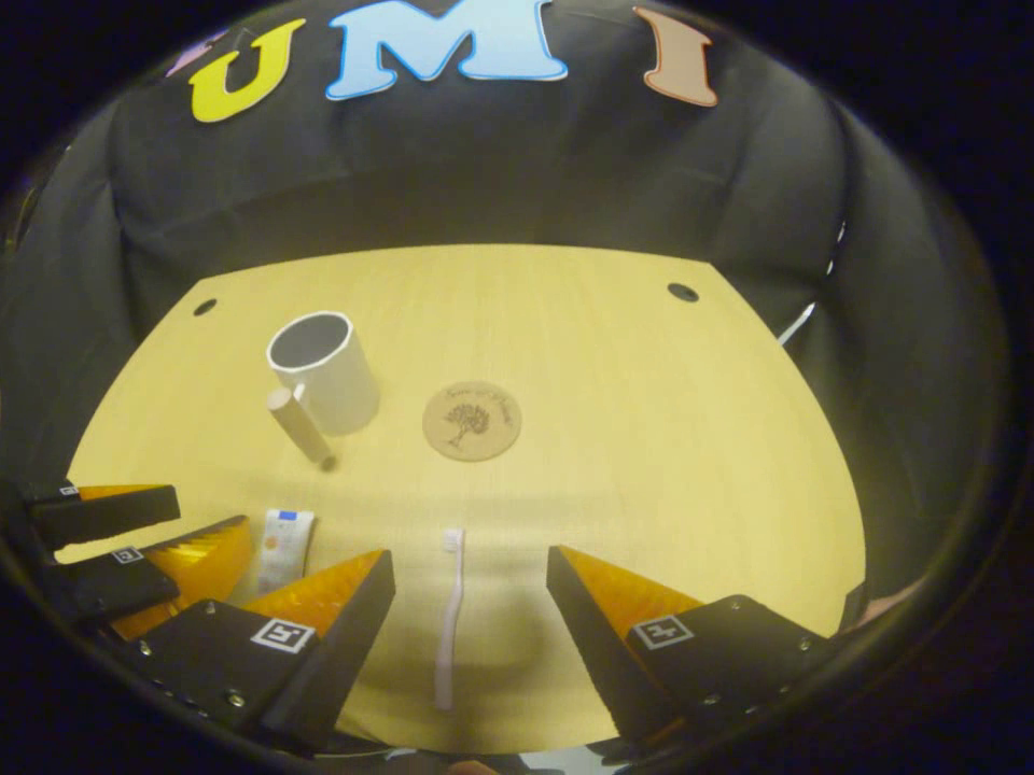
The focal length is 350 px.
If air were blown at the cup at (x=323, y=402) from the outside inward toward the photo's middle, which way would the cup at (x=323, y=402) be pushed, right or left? right
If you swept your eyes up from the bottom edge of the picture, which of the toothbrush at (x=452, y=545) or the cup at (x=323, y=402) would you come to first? the toothbrush
